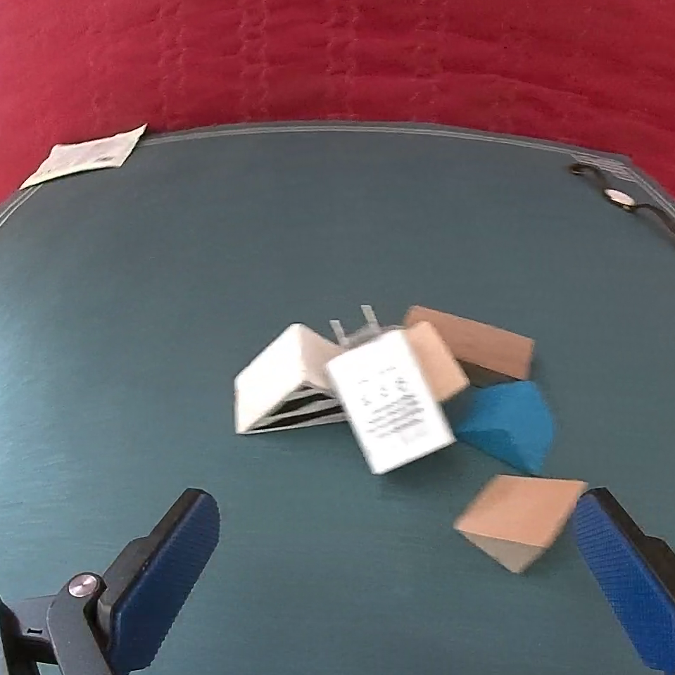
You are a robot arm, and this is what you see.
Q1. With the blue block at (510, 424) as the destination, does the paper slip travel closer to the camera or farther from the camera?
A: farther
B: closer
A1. B

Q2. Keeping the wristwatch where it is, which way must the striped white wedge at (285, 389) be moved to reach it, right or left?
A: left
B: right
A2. B

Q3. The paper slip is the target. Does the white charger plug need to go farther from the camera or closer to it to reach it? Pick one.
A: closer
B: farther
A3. B

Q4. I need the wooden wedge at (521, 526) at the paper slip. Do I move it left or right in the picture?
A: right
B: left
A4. B

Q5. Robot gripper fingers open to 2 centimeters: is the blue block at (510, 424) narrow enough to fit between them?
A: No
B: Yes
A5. A

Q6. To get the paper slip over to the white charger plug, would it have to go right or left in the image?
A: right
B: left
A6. A

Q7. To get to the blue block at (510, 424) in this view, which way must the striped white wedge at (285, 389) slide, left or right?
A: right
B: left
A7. A

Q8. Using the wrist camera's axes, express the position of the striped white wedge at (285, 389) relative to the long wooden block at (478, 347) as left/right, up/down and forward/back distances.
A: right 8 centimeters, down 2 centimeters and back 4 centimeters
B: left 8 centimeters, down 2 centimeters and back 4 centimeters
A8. B

